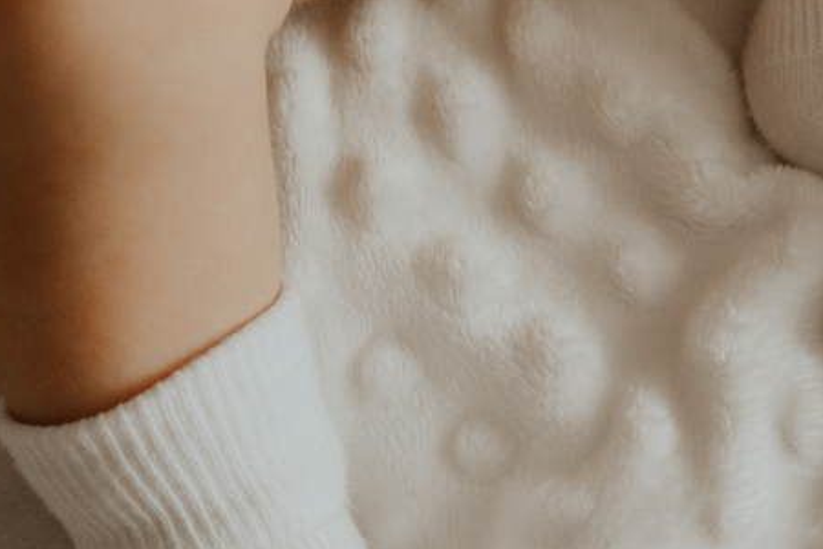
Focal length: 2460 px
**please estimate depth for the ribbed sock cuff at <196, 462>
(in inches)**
15.0 in.

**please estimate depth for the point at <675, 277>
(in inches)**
17.3 in.

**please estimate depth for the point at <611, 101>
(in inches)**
17.4 in.

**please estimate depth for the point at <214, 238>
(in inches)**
14.9 in.

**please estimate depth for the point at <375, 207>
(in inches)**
17.2 in.

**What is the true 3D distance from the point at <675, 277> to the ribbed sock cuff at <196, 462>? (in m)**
0.101 m.

